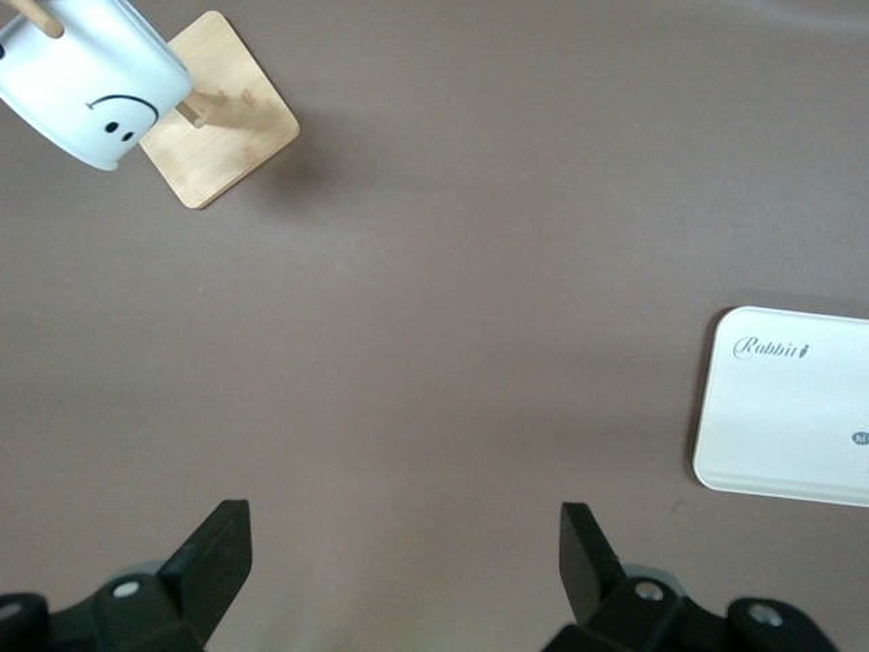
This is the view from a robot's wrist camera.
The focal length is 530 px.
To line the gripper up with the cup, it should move 19.4 cm to the left and 19.4 cm up.
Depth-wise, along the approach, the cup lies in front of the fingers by 16.3 cm.
